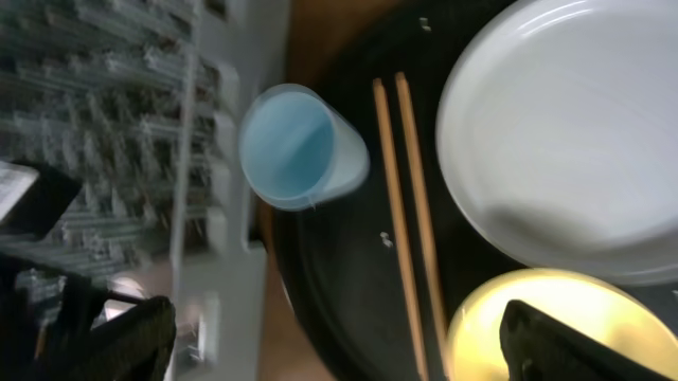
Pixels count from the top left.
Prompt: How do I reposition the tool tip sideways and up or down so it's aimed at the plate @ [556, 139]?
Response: Right by 0.150 m, then up by 0.006 m.

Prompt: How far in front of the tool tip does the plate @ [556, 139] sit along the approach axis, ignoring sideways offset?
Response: About 0.157 m.

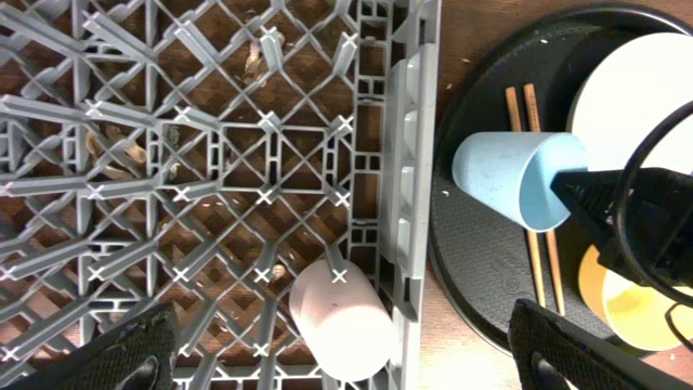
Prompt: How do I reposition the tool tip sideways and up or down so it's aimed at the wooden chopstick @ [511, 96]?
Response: Right by 0.159 m, then up by 0.009 m.

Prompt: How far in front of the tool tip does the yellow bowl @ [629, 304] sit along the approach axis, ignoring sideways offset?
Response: About 0.214 m.

